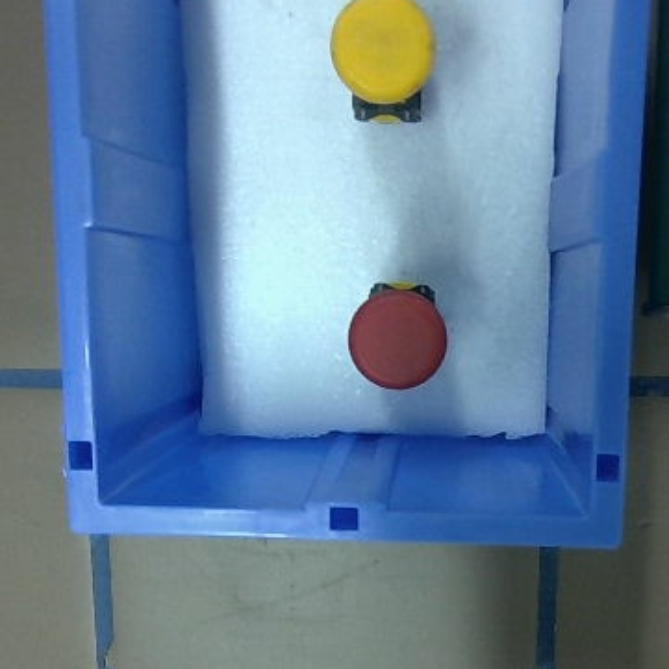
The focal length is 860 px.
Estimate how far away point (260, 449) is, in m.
0.39
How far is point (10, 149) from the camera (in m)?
0.42
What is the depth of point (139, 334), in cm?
34.9
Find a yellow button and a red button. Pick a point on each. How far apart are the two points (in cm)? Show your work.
Yellow button: pixel (384, 39), depth ≈ 31.2 cm
Red button: pixel (397, 330), depth ≈ 32.7 cm
Offset across the image ≈ 10.4 cm
Depth offset = 32.7 - 31.2 = 1.5 cm
Total distance = √(offset across the image² + depth offset²) = √(10.4² + 1.5²) = 10.5 cm
